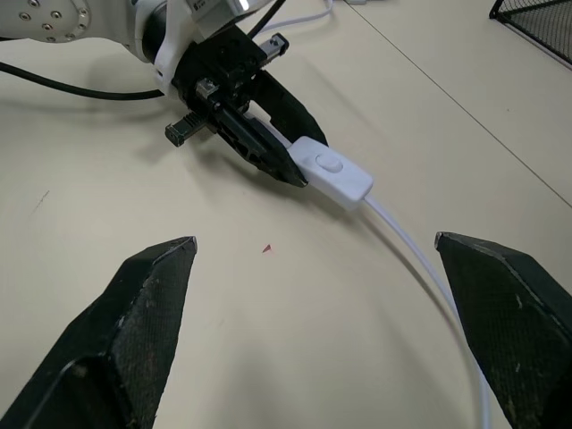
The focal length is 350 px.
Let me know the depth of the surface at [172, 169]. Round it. About 10 in.
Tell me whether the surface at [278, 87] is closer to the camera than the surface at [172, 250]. No.
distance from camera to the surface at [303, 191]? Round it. About 10 in.
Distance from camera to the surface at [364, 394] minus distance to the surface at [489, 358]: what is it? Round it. About 4 in.
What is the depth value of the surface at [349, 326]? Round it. About 8 in.
